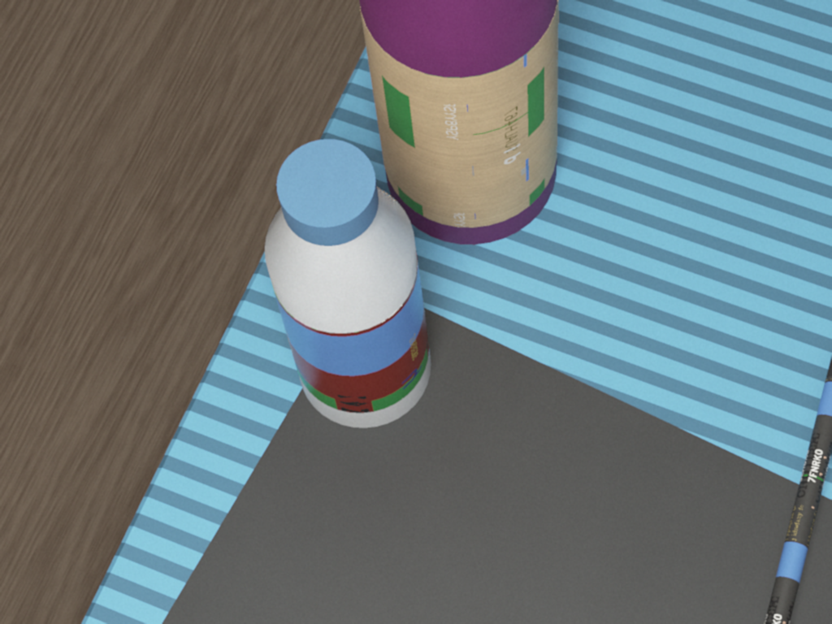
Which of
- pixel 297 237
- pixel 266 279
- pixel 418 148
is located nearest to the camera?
pixel 297 237

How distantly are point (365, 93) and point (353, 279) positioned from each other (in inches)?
6.94

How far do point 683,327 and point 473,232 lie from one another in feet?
0.279

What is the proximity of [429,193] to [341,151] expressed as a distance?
119 millimetres

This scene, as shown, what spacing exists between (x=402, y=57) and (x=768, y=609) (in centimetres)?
22.6

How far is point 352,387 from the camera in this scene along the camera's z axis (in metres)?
0.709

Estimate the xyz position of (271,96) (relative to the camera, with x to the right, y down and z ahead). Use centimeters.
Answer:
(-13.1, -19.5, 186.4)

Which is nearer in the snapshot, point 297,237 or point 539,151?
point 297,237

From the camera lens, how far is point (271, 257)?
65.6 centimetres

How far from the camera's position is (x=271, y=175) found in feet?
6.008

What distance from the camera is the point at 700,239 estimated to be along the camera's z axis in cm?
76.8

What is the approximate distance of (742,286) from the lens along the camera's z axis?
2.492ft

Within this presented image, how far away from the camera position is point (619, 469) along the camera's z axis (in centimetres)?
73.3

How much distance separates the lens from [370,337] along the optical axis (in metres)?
0.673

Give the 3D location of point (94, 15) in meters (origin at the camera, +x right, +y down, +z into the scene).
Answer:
(-0.298, -0.276, 1.910)

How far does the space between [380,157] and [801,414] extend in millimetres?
187

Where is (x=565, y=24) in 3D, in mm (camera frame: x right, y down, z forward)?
(59, -113, 809)

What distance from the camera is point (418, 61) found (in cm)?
65.6

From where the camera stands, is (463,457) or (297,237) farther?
(463,457)

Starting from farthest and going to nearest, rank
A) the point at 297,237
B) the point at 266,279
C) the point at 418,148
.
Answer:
the point at 266,279 > the point at 418,148 > the point at 297,237

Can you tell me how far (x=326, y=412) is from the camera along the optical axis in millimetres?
742

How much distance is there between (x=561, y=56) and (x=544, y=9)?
0.501 feet

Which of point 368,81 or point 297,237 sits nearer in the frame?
point 297,237
